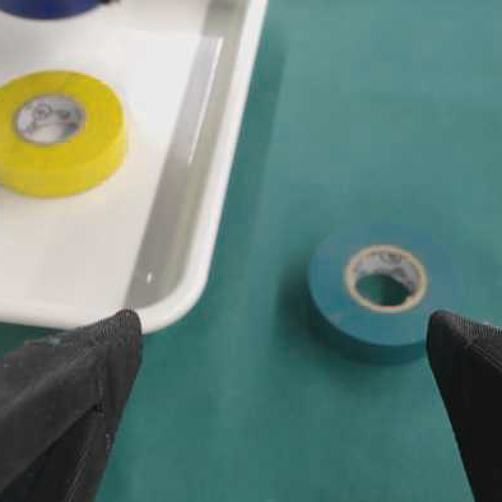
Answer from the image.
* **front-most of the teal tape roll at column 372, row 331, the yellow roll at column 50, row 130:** the teal tape roll
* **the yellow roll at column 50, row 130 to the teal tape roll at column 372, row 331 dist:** 200 mm
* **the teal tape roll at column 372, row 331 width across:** 67 mm
